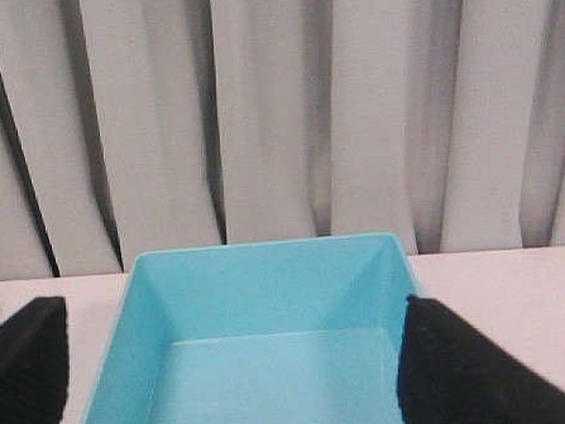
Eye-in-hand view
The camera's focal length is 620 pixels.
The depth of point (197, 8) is 60cm.
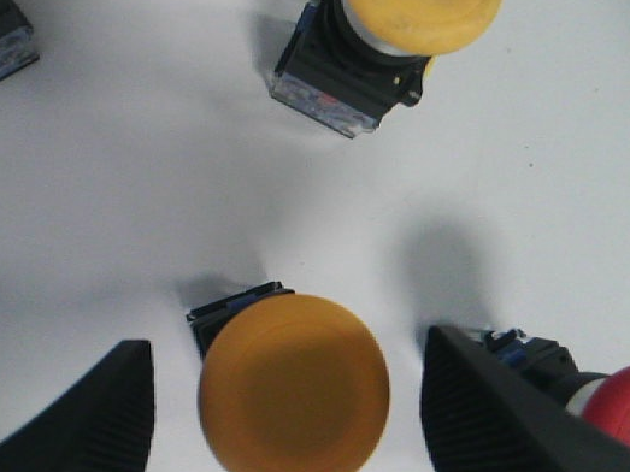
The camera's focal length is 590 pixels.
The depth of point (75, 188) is 19cm.
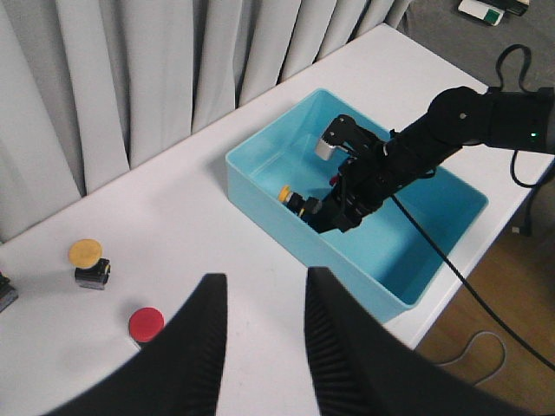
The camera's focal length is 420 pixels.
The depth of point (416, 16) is 113cm.
